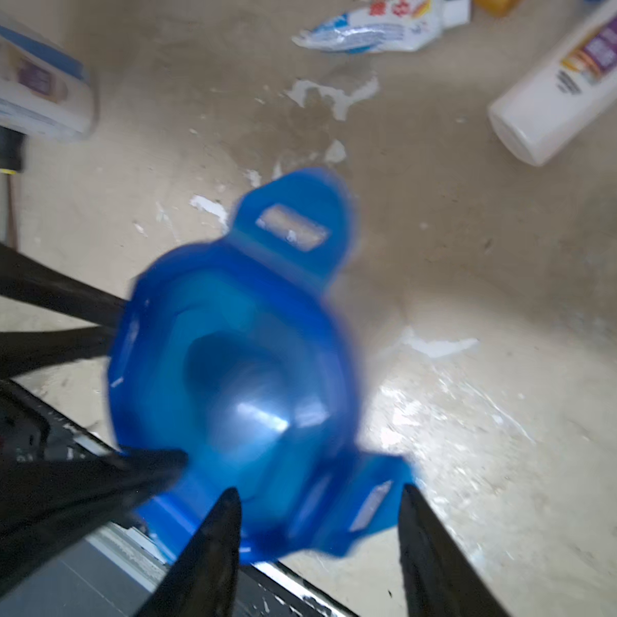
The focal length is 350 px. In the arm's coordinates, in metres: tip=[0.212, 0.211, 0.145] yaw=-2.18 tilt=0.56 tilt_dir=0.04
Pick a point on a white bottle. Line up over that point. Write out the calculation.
White bottle: pixel (600, 69)
Going straight down, the gripper lands at: (396, 385)
Offset right in the picture ≈ 0.095 m
Offset up in the picture ≈ 0.152 m
Picture right, in the arm's axes = (cos(yaw), sin(yaw)) = (cos(-2.18), sin(-2.18)) = (-0.572, -0.820)
Picture up, in the arm's axes = (-sin(yaw), cos(yaw)) = (0.820, -0.572)
Move = offset right · picture right + offset up · picture up = 0.095 · (-0.572, -0.820) + 0.152 · (0.820, -0.572) = (0.070, -0.165) m
Target = tip + move = (0.212, 0.211) + (0.070, -0.165) = (0.282, 0.046) m
Length of the move = √(0.070² + (-0.165)²) = 0.179 m
Lined up already (within 0.02 m)? 0.179 ≥ 0.02, so no
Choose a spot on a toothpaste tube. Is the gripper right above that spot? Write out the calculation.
Toothpaste tube: pixel (381, 26)
Going straight down, the gripper lands at: (396, 385)
Offset right in the picture ≈ -0.009 m
Offset up in the picture ≈ 0.201 m
Picture right, in the arm's axes = (cos(yaw), sin(yaw)) = (cos(-2.18), sin(-2.18)) = (-0.572, -0.820)
Picture up, in the arm's axes = (-sin(yaw), cos(yaw)) = (0.820, -0.572)
Move = offset right · picture right + offset up · picture up = -0.009 · (-0.572, -0.820) + 0.201 · (0.820, -0.572) = (0.170, -0.108) m
Target = tip + move = (0.212, 0.211) + (0.170, -0.108) = (0.382, 0.103) m
Length of the move = √(0.170² + (-0.108)²) = 0.201 m
Lined up (within 0.02 m)? 0.201 ≥ 0.02, so no
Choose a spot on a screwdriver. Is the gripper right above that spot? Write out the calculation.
Screwdriver: pixel (8, 160)
Going straight down, the gripper lands at: (396, 385)
Offset right in the picture ≈ -0.365 m
Offset up in the picture ≈ 0.172 m
Picture right, in the arm's axes = (cos(yaw), sin(yaw)) = (cos(-2.18), sin(-2.18)) = (-0.572, -0.820)
Picture up, in the arm's axes = (-sin(yaw), cos(yaw)) = (0.820, -0.572)
Move = offset right · picture right + offset up · picture up = -0.365 · (-0.572, -0.820) + 0.172 · (0.820, -0.572) = (0.350, 0.201) m
Target = tip + move = (0.212, 0.211) + (0.350, 0.201) = (0.562, 0.412) m
Length of the move = √(0.350² + 0.201²) = 0.404 m
Lined up (within 0.02 m)? 0.404 ≥ 0.02, so no
